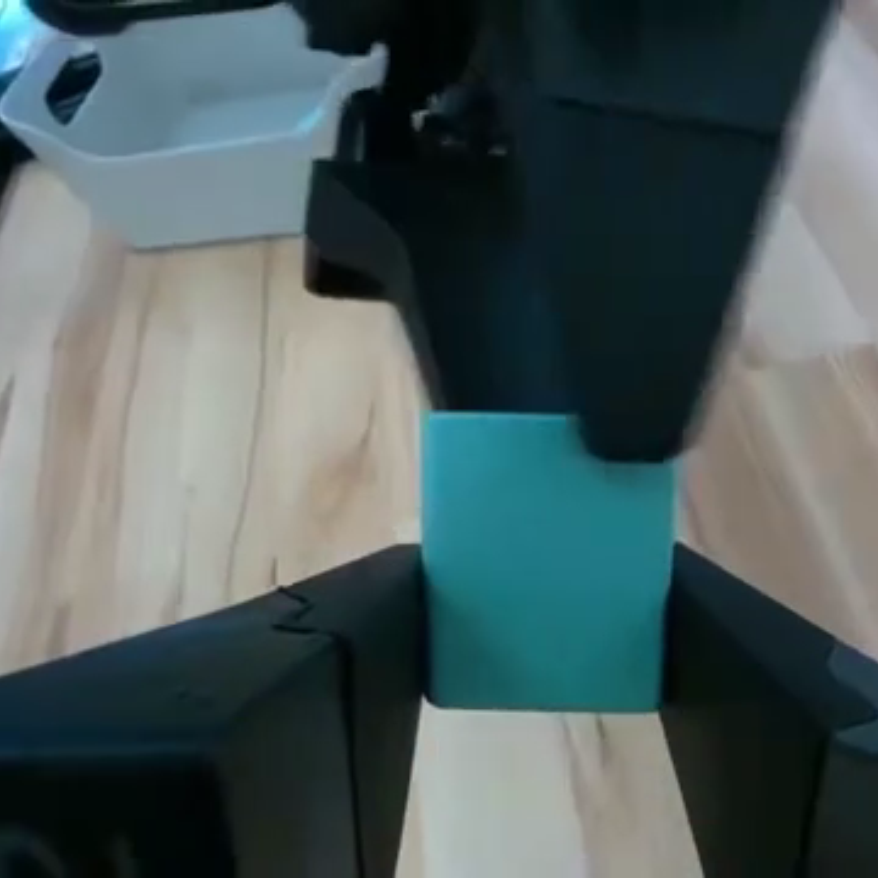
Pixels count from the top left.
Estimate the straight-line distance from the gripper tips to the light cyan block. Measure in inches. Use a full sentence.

Right now, the light cyan block is 0.7in from the gripper tips.

